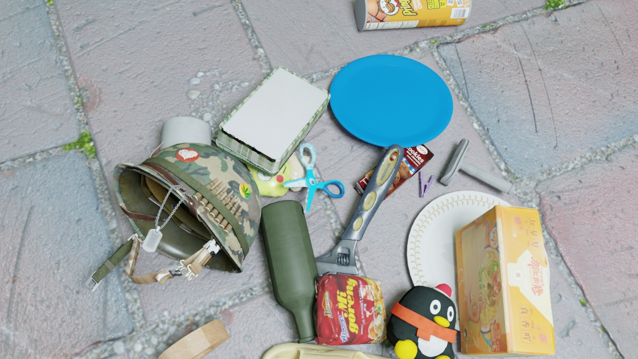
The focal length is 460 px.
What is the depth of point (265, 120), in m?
0.74
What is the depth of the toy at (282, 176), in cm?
76.2
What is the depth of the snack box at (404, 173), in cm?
79.2
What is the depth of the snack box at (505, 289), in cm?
66.1
